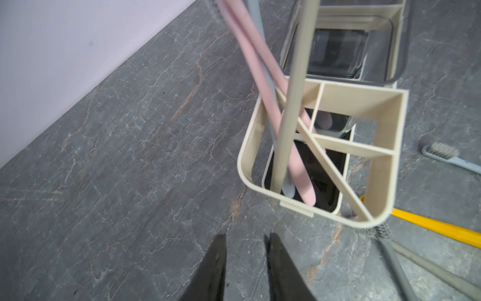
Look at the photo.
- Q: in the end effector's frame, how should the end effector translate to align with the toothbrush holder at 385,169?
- Right by 2.9 inches, up by 1.6 inches.
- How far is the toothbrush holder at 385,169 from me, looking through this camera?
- 3.4 inches.
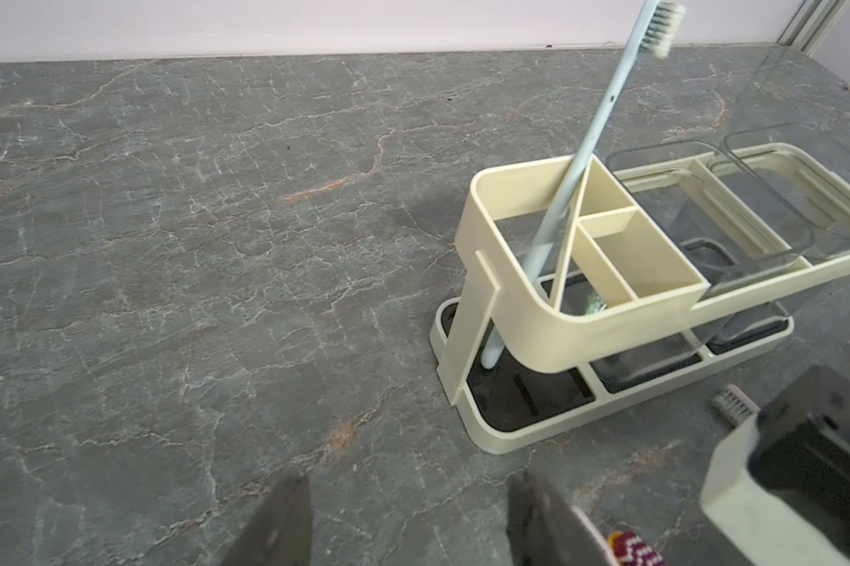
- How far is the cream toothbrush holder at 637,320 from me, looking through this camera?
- 7.1 inches.
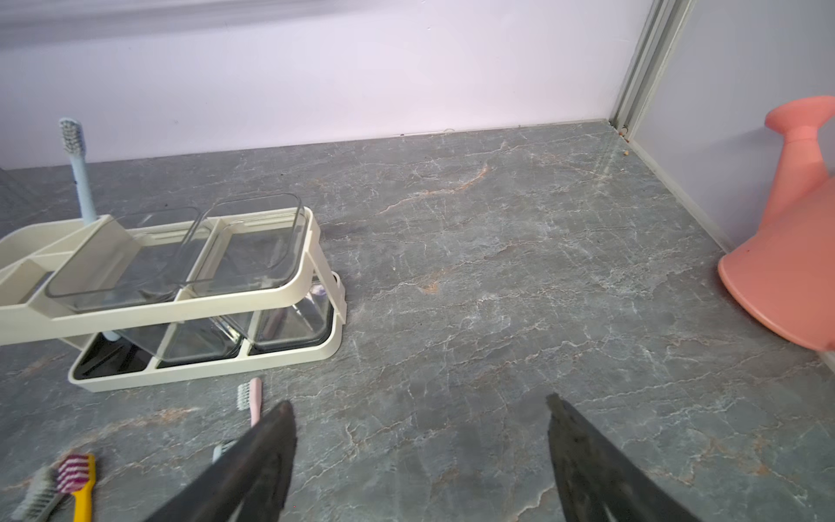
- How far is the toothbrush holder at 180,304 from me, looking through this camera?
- 7.5 inches.
